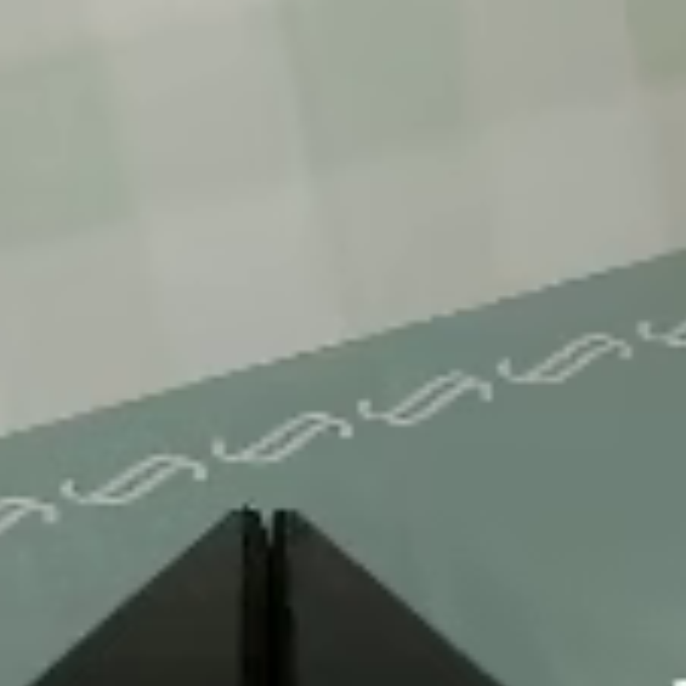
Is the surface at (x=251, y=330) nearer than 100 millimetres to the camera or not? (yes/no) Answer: no
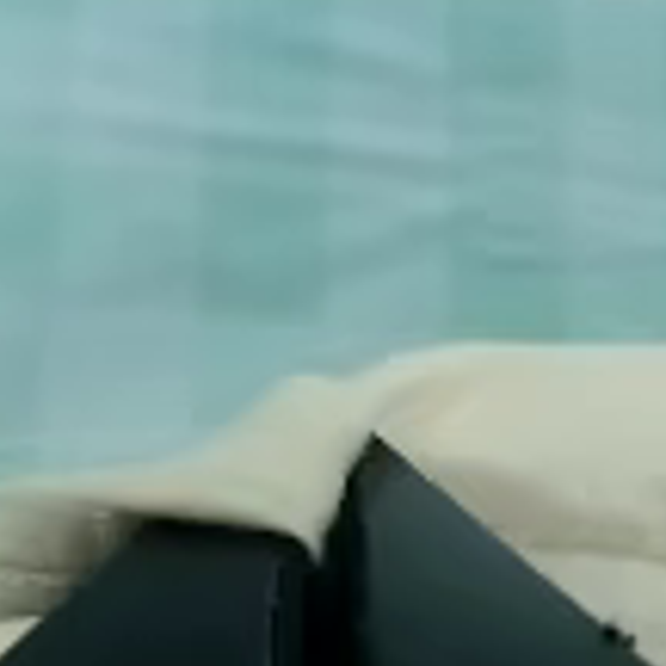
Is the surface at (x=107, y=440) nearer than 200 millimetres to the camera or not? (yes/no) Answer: no
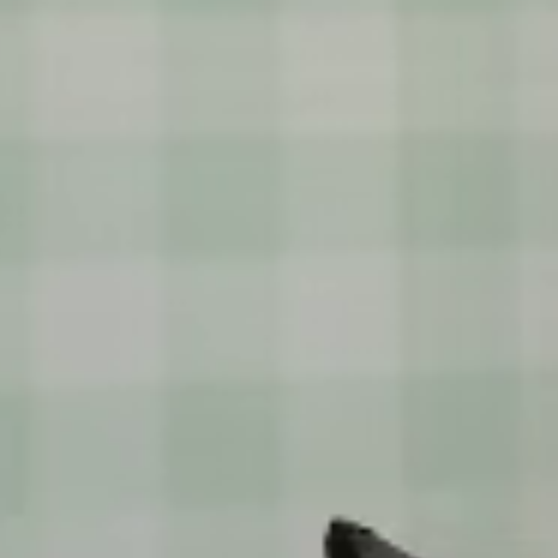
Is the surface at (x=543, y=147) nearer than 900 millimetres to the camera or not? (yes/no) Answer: yes
